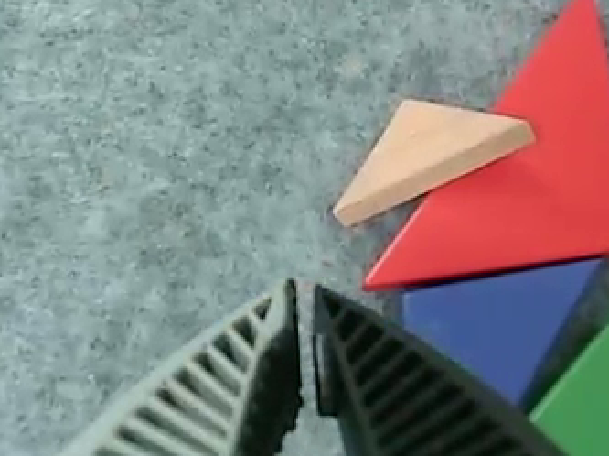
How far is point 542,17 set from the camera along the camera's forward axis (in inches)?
8.05

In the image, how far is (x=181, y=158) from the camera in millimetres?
199

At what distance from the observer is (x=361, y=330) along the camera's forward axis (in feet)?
0.38

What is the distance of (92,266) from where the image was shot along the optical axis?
0.635 feet

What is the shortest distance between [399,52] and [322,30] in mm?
20

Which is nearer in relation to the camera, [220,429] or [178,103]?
[220,429]

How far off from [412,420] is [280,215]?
10.0 centimetres

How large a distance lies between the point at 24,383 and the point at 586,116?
13.9cm

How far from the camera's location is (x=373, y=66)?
0.666 feet

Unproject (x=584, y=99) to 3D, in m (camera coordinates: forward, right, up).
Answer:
(0.188, 0.066, 0.030)

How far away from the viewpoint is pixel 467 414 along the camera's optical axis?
0.321ft

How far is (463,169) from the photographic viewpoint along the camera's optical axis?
0.18 metres

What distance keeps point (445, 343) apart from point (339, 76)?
0.07 metres

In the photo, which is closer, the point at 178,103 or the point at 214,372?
the point at 214,372

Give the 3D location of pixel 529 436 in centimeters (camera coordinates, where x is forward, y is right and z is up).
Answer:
(9.2, 2.5, -2.4)

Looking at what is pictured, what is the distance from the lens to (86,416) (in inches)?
7.29

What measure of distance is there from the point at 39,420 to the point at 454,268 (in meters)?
0.10

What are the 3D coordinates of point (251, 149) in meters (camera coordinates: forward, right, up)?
(0.199, -0.013, 0.019)

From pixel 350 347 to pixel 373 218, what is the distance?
3.13 inches

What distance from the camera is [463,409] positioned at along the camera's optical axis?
99mm

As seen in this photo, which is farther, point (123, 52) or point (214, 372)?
point (123, 52)
